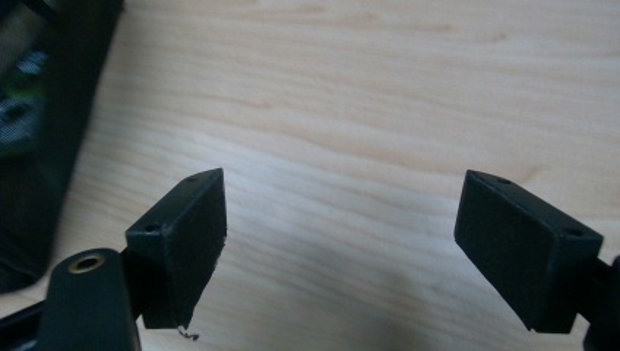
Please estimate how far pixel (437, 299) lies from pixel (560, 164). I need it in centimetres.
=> 9 centimetres.
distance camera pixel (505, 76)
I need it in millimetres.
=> 178 millimetres.
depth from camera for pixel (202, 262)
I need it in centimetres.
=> 8 centimetres.
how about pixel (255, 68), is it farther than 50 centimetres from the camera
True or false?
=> False.
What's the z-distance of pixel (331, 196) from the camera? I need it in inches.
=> 6 inches.
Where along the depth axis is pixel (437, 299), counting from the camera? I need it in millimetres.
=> 120 millimetres.
